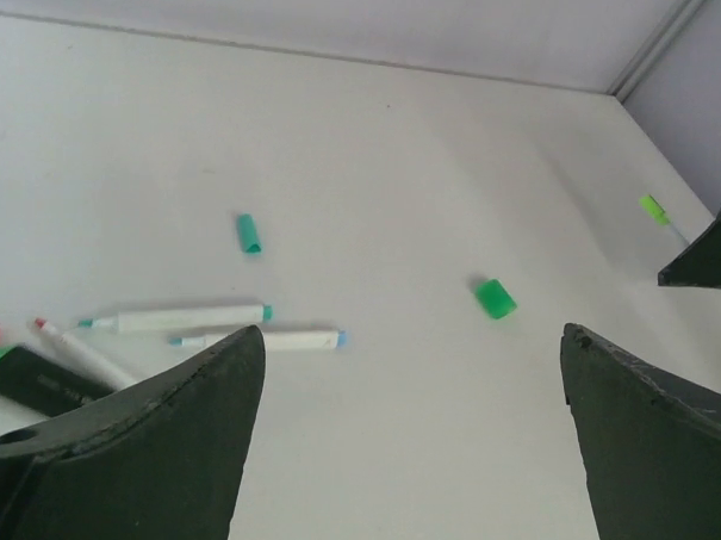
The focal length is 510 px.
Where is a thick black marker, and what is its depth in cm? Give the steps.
Pixel: (20, 376)
Opposite edges: (18, 402), (40, 356)
Size in pixels = √((40 - 18)² + (402 - 356)²) = 51 px
Actual size ≈ 2.5 cm
Distance from the camera = focal length × actual size / size in pixels = 510 × 2.5 / 51 = 25.0 cm
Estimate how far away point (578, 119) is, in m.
0.723
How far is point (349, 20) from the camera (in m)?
0.559
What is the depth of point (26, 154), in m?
0.355
